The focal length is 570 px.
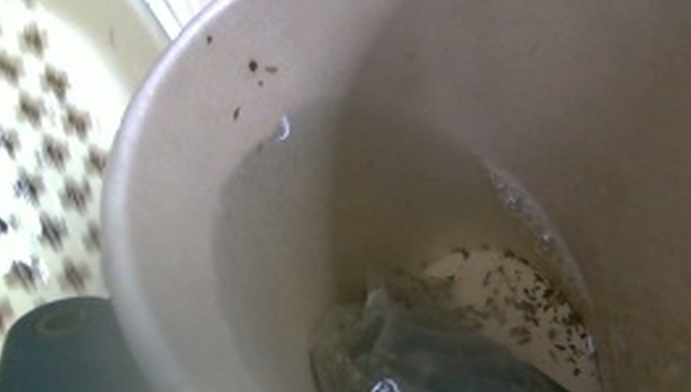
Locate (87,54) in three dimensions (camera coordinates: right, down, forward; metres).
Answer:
(-0.073, -0.040, 0.165)

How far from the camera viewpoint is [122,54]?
0.537 ft

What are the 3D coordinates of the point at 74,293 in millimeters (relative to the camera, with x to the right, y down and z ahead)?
(-66, 24, 146)

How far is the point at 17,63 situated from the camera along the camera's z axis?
0.509ft

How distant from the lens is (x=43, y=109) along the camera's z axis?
0.511ft

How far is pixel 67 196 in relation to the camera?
0.153 meters

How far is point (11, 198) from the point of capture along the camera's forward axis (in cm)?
14.5

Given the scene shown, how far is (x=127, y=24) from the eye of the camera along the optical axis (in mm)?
159

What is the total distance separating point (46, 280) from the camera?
144 millimetres

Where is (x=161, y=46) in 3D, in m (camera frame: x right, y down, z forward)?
(-0.050, -0.041, 0.157)

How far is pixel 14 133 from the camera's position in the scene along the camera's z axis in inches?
5.90

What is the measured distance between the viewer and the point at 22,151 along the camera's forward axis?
5.89 inches
